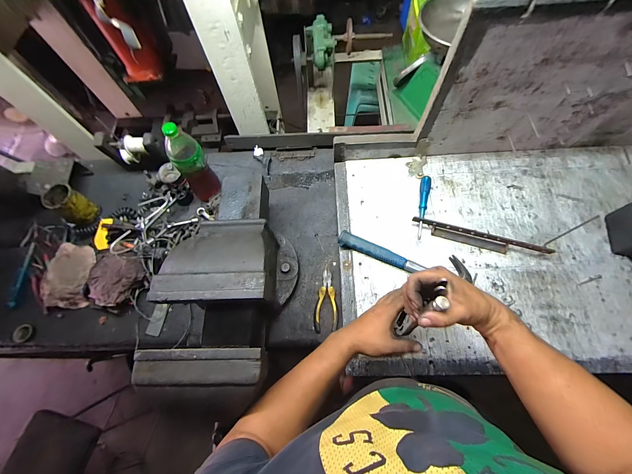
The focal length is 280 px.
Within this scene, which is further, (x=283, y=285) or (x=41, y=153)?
(x=41, y=153)

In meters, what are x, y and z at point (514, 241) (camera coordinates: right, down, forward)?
(0.486, 0.012, 0.679)

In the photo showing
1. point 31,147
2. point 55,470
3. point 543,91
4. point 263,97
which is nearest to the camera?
point 543,91

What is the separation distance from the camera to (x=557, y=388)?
1.149ft

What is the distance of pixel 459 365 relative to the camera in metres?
0.617

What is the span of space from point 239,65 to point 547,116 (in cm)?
80.3

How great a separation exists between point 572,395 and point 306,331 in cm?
48.0

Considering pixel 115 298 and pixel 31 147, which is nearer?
pixel 115 298

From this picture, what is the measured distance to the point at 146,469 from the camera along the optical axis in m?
1.196

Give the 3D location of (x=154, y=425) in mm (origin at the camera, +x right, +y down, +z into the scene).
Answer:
(-685, 797, 1173)

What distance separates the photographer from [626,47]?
516mm

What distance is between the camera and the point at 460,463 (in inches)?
10.20

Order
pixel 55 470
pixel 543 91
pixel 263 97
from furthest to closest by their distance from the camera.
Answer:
pixel 263 97 > pixel 55 470 > pixel 543 91

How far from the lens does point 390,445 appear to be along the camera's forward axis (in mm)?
291

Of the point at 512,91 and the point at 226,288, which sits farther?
the point at 512,91

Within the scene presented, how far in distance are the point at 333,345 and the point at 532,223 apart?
625 millimetres

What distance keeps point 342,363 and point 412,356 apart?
0.223 metres

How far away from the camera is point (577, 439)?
1.094ft

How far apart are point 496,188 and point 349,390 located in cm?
65.5

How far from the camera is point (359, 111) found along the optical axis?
61.18 inches

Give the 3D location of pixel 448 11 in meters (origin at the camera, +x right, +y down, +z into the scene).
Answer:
(0.365, -0.622, 0.764)

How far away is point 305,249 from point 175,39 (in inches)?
49.75

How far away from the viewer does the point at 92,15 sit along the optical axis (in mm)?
758
